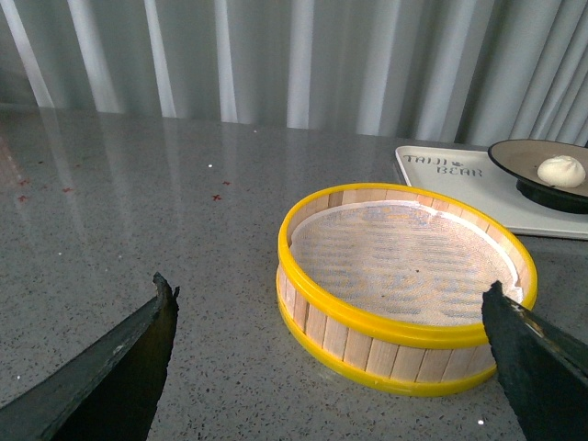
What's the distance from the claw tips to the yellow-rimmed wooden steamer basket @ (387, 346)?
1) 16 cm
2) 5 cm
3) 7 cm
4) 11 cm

1

